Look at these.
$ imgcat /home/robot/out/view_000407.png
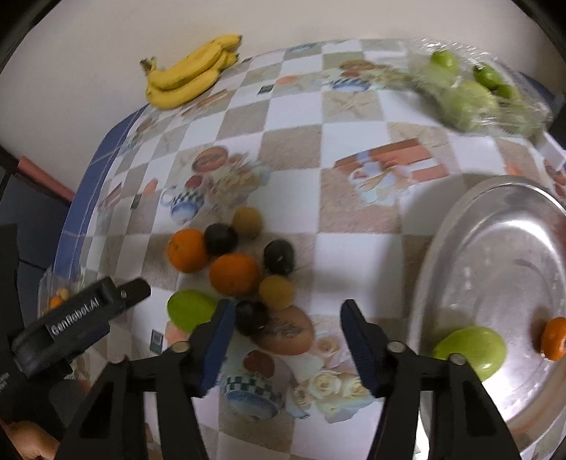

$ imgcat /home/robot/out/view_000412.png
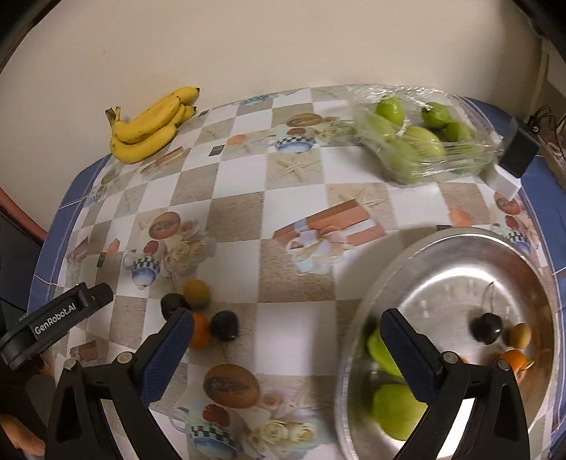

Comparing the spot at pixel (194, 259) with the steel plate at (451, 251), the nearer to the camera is the steel plate at (451, 251).
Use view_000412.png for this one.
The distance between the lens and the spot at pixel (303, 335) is 161 millimetres.
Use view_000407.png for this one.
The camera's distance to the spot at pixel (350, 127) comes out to 201 millimetres.
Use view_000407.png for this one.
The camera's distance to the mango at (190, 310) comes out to 150 millimetres.
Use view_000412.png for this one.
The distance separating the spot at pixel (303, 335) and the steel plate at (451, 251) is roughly 142 millimetres.
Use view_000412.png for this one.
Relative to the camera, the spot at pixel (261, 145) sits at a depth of 285 millimetres.
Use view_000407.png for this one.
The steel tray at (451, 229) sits 111 millimetres from the camera.
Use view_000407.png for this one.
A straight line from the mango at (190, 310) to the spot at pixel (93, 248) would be 299 millimetres long.
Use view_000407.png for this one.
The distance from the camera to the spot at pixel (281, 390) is 133 millimetres.
